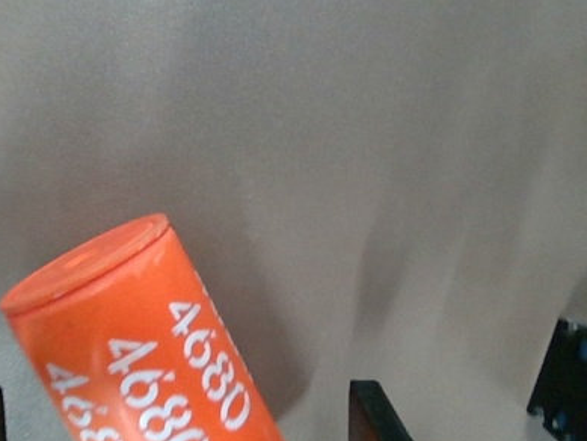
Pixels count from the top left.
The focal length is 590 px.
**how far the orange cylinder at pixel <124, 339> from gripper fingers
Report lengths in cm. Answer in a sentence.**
From the fingertips, the distance to the orange cylinder at pixel <124, 339> comes to 5 cm.

